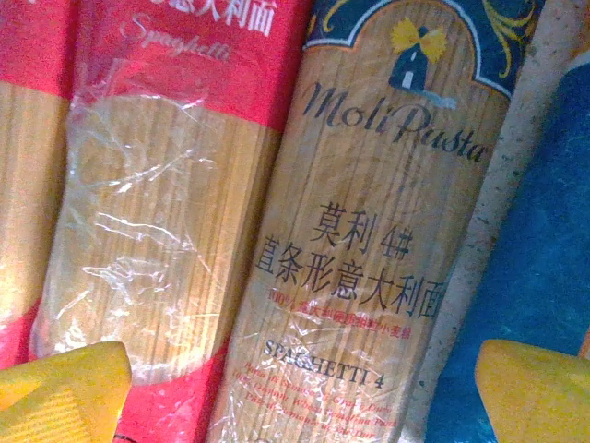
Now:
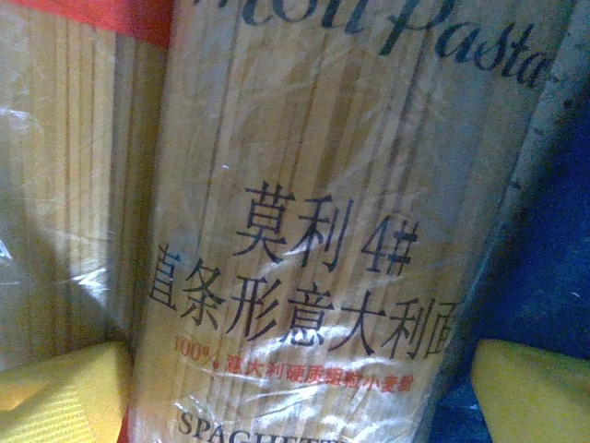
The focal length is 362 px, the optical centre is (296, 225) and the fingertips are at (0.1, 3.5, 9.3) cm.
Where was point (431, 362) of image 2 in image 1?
[423, 321]
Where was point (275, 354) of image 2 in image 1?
[328, 302]
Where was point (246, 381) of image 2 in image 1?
[309, 319]
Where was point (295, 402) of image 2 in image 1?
[337, 337]
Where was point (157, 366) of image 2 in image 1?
[255, 310]
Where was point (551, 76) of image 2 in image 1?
[503, 156]
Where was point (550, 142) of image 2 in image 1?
[508, 195]
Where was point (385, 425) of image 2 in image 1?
[392, 361]
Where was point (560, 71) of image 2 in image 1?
[508, 154]
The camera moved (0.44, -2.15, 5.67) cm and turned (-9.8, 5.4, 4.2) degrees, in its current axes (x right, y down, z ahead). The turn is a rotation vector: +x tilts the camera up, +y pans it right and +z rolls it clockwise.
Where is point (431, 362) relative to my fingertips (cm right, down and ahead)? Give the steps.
Same point in image 1: (423, 321)
Lens distortion: small
With the camera's turn undone = (423, 321) rotated by (9.8, -5.4, -4.2) degrees = (387, 248)
Disparity in y = 248 - 362 = -114 px
Pixels from centre = 248 - 225 = 23 px
Depth = (focal length * move down - pixels from centre * move ahead) / disparity = (362 * (-2.15) - 23 * 5.67) / (-114) = (-778.3 - 130.41) / (-114) = -908.71 / (-114) = 8.0 cm
Right of the camera = (x - centre x) * depth / focal length = (431 - 296) * 8.0 / 362 = 3.0 cm
Down from the camera = (y - centre y) * depth / focal length = (362 - 225) * 8.0 / 362 = 3.0 cm
From the fingertips = (right, down, depth) - fingertips = (3.0, 3.0, 8.0) - (0.1, 3.5, 9.3) = (2.9, -0.5, -1.3) cm
If I closed now, would that point be between the fingertips? maybe
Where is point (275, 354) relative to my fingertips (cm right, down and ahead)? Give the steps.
Same point in image 1: (328, 302)
Lens distortion: small
With the camera's turn undone = (328, 302) rotated by (9.8, -5.4, -4.2) degrees = (297, 238)
Disparity in y = 238 - 354 = -116 px
Pixels from centre = 238 - 225 = 13 px
Depth = (focal length * move down - pixels from centre * move ahead) / disparity = (362 * (-2.15) - 13 * 5.67) / (-116) = (-778.3 - 73.71) / (-116) = -852.01 / (-116) = 7.3 cm
Right of the camera = (x - centre x) * depth / focal length = (275 - 296) * 7.3 / 362 = -0.4 cm
Down from the camera = (y - centre y) * depth / focal length = (354 - 225) * 7.3 / 362 = 2.6 cm
From the fingertips = (right, down, depth) - fingertips = (-0.4, 2.6, 7.3) - (0.1, 3.5, 9.3) = (-0.5, -0.9, -2.0) cm
If I closed now, would that point be between the fingertips? maybe
